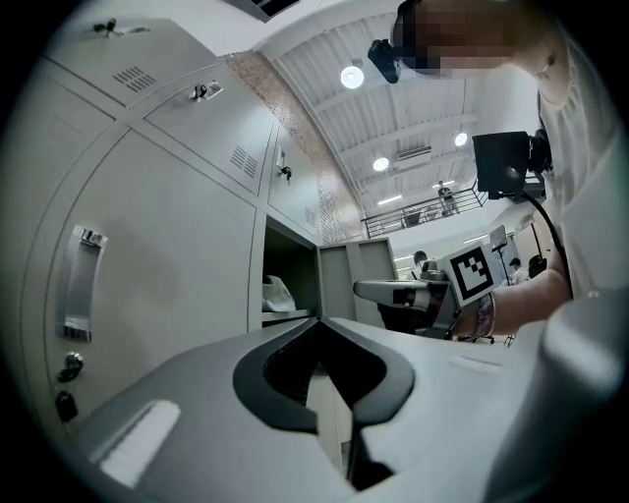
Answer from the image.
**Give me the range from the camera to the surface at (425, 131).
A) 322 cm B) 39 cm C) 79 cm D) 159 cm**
A) 322 cm

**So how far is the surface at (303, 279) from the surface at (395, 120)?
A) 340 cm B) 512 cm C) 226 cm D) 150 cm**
B) 512 cm

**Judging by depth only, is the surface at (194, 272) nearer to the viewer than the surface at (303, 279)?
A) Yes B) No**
A) Yes

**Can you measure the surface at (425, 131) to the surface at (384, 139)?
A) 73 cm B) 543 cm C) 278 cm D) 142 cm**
D) 142 cm

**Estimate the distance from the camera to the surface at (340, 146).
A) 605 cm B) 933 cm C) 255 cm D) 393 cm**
D) 393 cm

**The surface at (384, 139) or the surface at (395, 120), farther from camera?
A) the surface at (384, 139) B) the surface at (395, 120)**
A) the surface at (384, 139)

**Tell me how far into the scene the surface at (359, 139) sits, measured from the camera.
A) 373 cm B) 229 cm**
A) 373 cm

